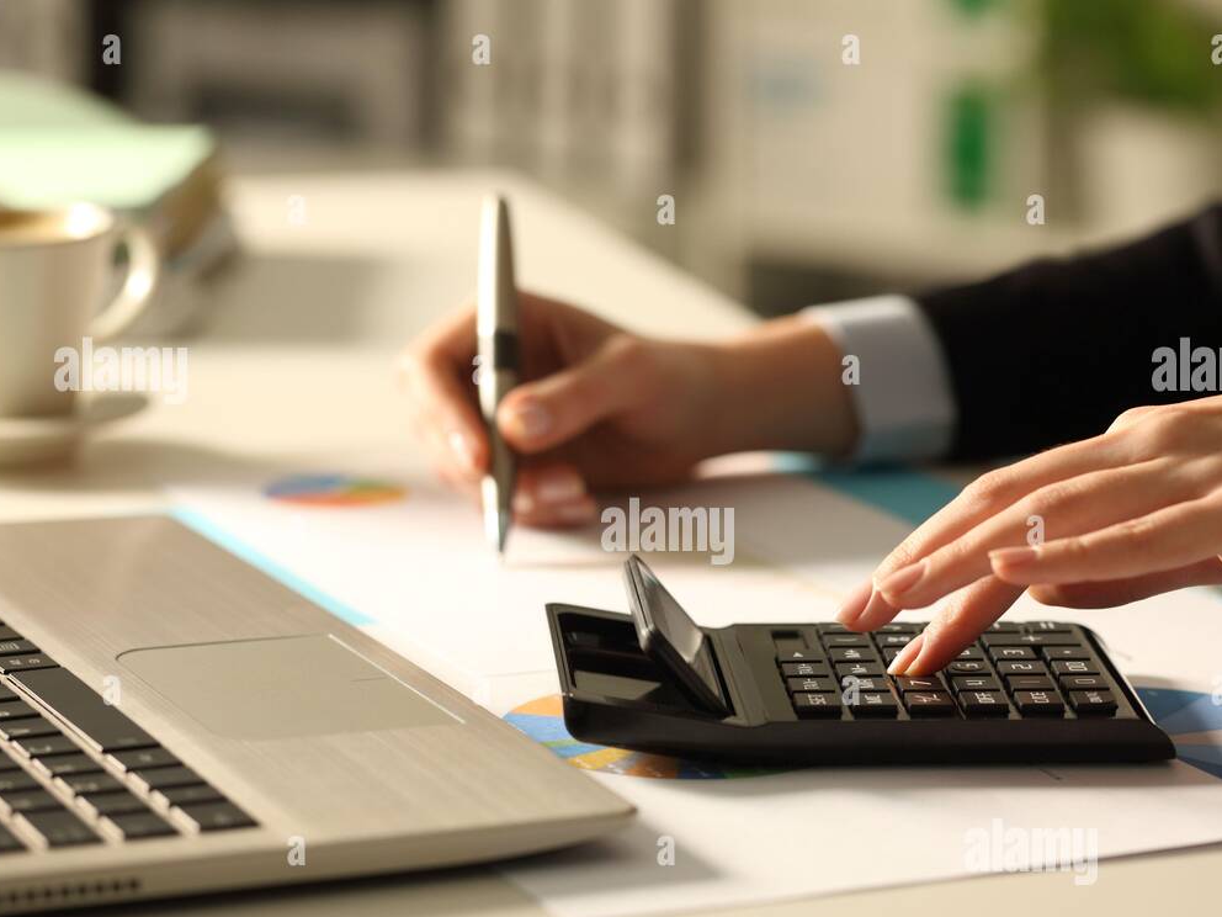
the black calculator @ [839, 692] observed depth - 30.6 in.
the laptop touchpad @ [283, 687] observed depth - 30.2 in.
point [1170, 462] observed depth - 31.1 in.
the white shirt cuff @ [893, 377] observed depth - 41.7 in.
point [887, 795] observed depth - 29.6 in.
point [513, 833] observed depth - 27.6 in.
